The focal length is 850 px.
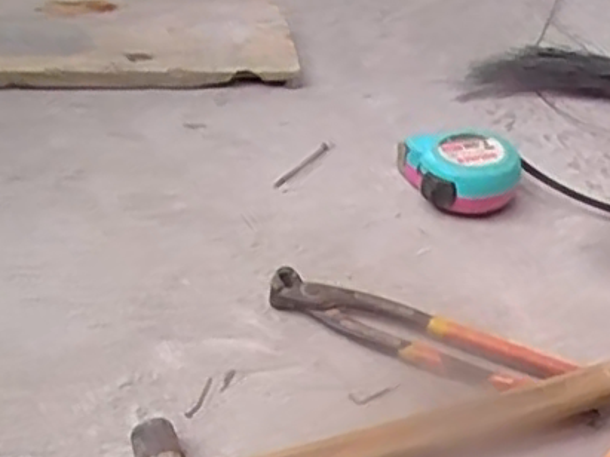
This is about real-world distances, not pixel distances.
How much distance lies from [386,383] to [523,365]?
3.31 inches

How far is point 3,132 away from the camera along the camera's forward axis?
0.705 metres

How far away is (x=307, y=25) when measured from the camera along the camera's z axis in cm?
85.7

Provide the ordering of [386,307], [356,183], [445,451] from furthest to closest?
1. [356,183]
2. [386,307]
3. [445,451]

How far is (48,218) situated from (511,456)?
1.221ft

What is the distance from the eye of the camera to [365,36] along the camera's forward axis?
0.877 meters

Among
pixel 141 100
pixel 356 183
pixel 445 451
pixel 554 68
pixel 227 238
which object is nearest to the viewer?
pixel 445 451

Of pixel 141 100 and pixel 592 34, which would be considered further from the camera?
pixel 592 34

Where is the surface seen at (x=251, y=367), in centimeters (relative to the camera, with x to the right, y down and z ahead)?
(-3.4, 8.7, 52.5)

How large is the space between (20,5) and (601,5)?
633 mm

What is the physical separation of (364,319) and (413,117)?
282mm

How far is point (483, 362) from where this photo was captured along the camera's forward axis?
0.531m

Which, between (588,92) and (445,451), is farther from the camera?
(588,92)

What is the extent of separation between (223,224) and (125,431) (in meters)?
0.198

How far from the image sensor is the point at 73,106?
751 mm

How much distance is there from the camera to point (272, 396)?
512mm

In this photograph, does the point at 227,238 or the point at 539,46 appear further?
the point at 539,46

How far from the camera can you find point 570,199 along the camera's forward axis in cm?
69.6

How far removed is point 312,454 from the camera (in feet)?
1.512

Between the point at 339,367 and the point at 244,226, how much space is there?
5.89 inches

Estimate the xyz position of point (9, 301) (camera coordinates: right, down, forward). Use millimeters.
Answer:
(-200, 50, 560)

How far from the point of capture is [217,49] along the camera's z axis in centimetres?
78.2

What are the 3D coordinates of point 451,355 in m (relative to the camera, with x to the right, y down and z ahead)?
(0.092, 0.080, 0.536)
